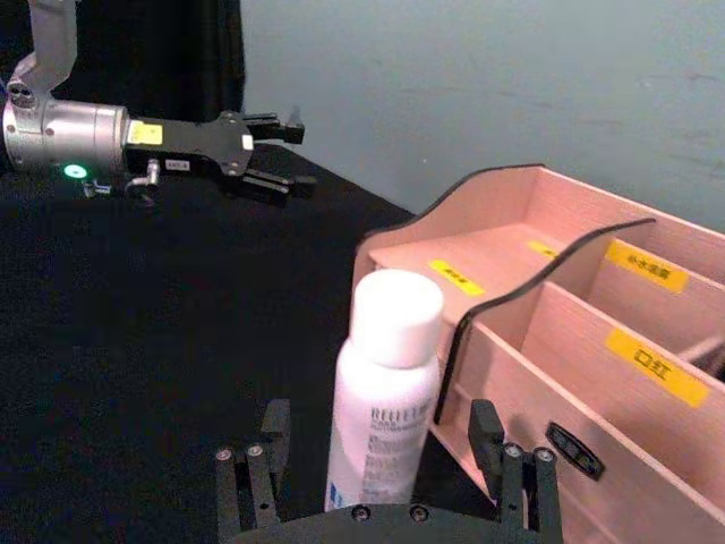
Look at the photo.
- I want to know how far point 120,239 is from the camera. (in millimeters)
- around 494 millimeters
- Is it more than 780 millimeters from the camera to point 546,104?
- no
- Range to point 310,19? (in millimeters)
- around 720 millimeters
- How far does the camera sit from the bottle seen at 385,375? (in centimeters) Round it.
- around 17 centimeters
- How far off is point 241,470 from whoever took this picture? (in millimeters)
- around 135 millimeters
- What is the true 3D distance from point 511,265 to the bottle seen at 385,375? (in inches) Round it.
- around 8 inches
